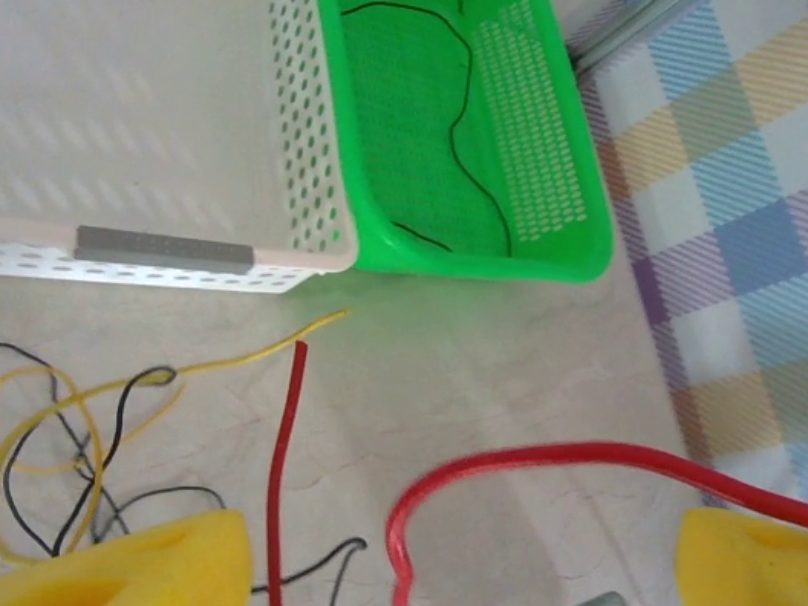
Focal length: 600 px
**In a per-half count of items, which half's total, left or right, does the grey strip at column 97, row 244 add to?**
left

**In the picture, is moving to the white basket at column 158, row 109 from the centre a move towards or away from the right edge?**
away from

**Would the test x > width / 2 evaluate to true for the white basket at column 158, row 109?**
no

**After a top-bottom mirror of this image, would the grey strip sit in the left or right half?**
left

